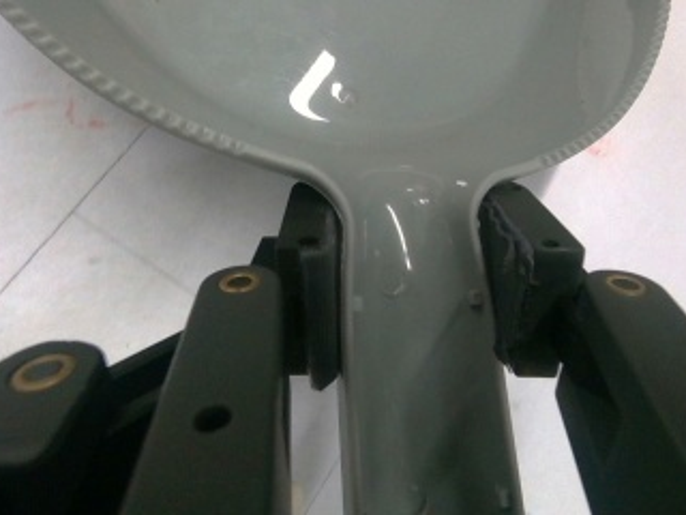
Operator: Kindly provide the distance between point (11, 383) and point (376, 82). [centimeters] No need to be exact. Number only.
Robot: 10
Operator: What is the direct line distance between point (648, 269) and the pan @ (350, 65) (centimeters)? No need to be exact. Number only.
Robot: 13
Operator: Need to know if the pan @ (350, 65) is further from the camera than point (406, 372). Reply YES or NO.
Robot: YES
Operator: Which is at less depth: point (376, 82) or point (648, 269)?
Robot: point (376, 82)
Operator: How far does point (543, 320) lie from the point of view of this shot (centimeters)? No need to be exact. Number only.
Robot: 8
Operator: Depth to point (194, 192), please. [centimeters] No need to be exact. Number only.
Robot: 13
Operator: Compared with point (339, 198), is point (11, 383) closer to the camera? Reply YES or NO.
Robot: YES
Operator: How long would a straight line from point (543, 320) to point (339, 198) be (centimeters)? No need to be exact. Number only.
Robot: 4
